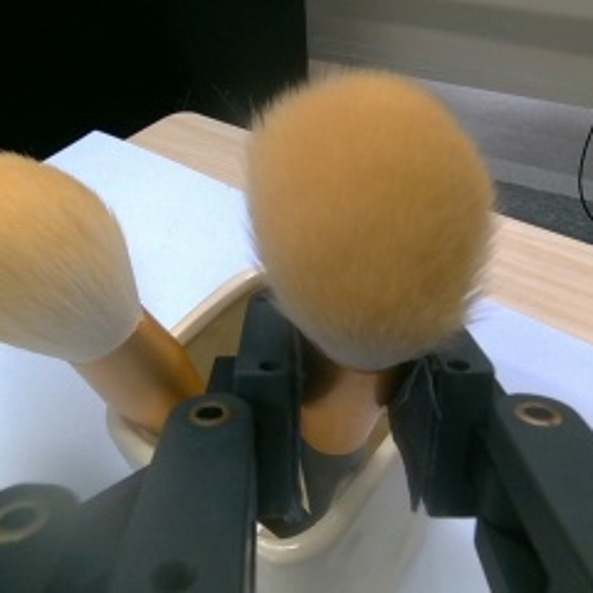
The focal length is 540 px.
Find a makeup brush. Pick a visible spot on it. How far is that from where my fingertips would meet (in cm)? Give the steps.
Where the fingertips would meet: at (335, 326), depth ≈ 11.2 cm
Makeup brush: at (11, 231), depth ≈ 10.9 cm
Forward = object depth - fingertip depth = 10.9 - 11.2 = -0.3 cm
Right of the fingertips ≈ -6.7 cm
Down from the fingertips ≈ -2.0 cm
Distance = √(forward² + right² + down²) = √((-0.3)² + (-6.7)² + (-2.0)²) = 7.0 cm
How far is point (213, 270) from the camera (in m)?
0.357
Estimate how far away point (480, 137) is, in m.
1.436
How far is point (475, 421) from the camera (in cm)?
7.5
